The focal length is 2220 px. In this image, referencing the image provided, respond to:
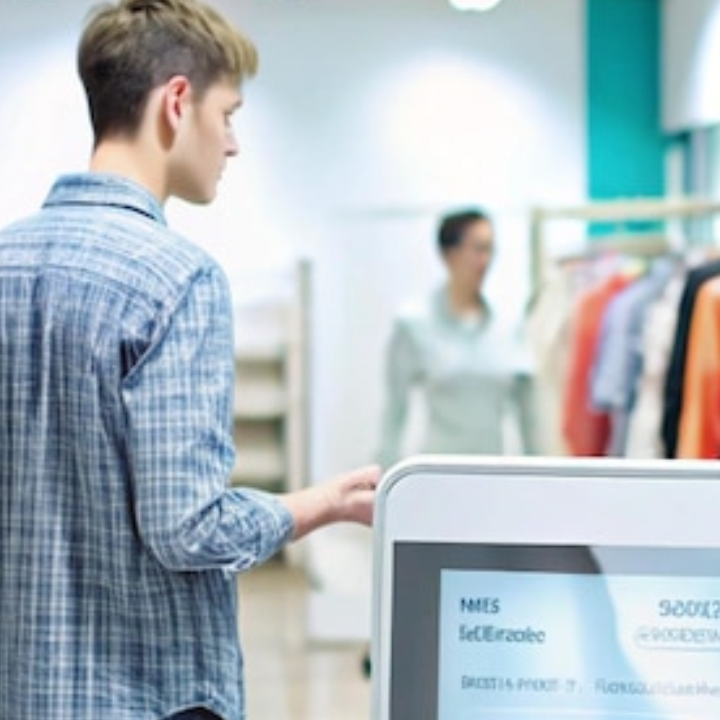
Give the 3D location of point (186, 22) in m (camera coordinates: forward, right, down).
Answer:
(2.61, -0.20, -0.39)

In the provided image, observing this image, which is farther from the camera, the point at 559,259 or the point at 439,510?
the point at 559,259

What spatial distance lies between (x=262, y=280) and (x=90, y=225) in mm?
10768

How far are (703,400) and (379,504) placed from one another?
13.6 feet

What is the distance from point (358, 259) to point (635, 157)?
4097mm

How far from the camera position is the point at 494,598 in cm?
169

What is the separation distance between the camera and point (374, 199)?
1351 cm

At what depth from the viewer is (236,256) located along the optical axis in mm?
13396

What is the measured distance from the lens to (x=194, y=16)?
8.60 ft

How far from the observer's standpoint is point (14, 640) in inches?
96.3

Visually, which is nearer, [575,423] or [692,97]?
[575,423]

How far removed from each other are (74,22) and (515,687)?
12.1 m

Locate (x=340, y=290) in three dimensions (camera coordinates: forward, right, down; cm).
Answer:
(1009, -9, -31)

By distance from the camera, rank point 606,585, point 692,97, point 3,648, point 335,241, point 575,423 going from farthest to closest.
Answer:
point 692,97 > point 335,241 > point 575,423 > point 3,648 > point 606,585

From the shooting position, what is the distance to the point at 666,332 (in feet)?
22.1

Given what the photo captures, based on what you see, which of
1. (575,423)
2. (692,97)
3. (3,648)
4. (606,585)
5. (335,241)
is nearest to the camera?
(606,585)

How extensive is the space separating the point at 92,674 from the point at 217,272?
18.5 inches

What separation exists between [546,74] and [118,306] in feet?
38.2

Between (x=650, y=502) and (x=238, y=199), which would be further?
(x=238, y=199)

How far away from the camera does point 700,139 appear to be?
1327 centimetres

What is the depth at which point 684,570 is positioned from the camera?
168 centimetres

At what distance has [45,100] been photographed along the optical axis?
13.4 meters

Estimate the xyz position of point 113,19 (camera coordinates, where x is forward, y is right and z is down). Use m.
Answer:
(2.63, -0.29, -0.40)
